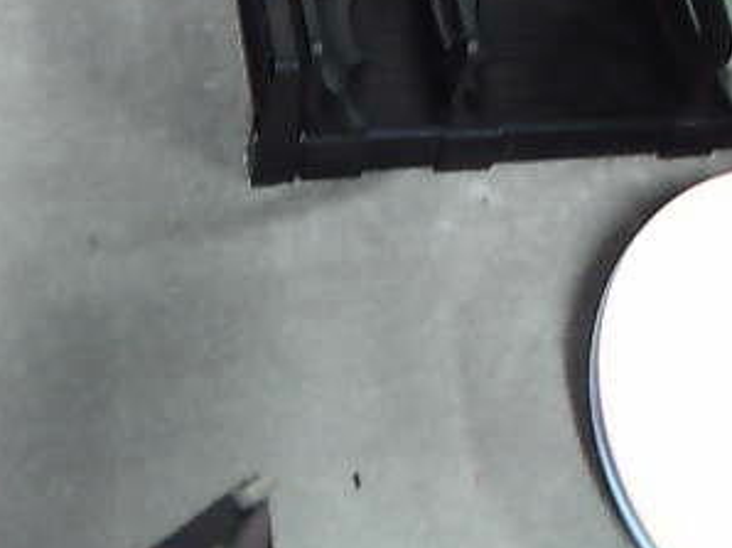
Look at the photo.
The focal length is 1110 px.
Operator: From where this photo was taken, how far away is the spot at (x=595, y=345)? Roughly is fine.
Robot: About 401 millimetres.
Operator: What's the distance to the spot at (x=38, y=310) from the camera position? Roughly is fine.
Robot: About 393 millimetres.
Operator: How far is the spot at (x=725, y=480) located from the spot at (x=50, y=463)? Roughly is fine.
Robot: About 234 millimetres.
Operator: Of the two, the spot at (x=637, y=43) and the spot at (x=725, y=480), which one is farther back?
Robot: The spot at (x=637, y=43).
